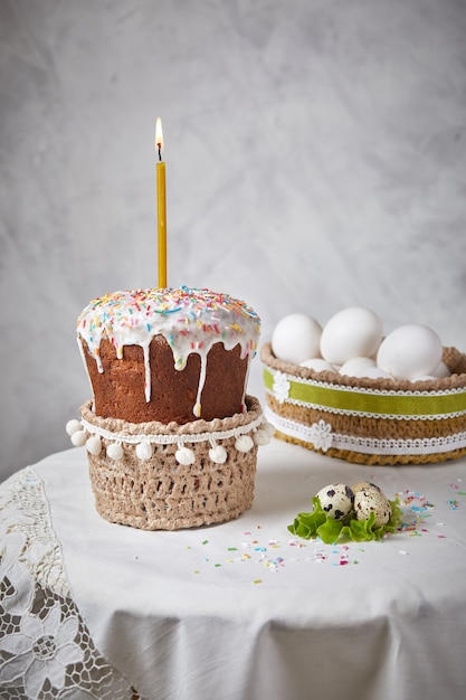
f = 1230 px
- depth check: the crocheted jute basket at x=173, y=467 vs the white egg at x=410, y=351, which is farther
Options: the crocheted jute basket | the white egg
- the white egg
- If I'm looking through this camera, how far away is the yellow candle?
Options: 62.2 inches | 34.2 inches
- 34.2 inches
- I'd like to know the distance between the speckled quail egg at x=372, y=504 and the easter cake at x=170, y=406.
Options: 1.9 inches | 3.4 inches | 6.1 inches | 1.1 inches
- 6.1 inches
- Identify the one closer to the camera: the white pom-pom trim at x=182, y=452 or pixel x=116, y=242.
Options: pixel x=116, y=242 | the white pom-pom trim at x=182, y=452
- the white pom-pom trim at x=182, y=452
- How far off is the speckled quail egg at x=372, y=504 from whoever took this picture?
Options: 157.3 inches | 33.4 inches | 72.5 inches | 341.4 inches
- 33.4 inches
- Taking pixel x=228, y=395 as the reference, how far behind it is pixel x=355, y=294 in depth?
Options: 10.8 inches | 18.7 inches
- 18.7 inches
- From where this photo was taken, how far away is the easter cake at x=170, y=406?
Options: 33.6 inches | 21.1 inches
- 33.6 inches
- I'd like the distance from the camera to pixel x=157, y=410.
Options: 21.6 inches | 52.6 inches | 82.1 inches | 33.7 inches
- 33.7 inches
